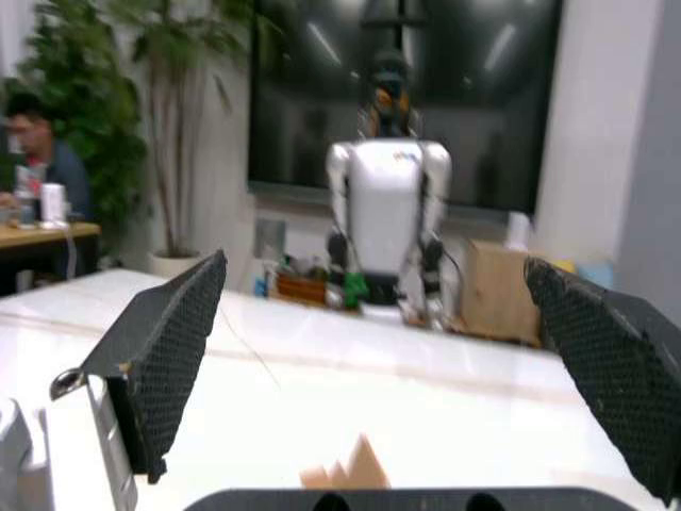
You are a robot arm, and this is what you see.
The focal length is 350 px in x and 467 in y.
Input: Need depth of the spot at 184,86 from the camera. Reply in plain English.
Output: The distance from the camera to the spot at 184,86 is 8.1 ft.
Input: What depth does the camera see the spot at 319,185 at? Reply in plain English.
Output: The range from the camera to the spot at 319,185 is 7.9 ft.
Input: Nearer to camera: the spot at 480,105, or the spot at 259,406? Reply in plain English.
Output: Measured from the camera, the closer of the spot at 480,105 and the spot at 259,406 is the spot at 259,406.
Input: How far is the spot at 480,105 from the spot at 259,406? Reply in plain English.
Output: Straight-line distance, the spot at 480,105 to the spot at 259,406: 6.6 ft.
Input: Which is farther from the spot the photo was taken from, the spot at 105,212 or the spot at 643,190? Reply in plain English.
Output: Of the spot at 105,212 and the spot at 643,190, the one farther from the camera is the spot at 105,212.
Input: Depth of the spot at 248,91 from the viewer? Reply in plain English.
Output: Along the camera's viewing axis, the spot at 248,91 is 8.1 ft out.
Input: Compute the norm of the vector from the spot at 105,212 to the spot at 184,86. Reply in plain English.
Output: The actual distance between the spot at 105,212 and the spot at 184,86 is close to 2.9 ft.
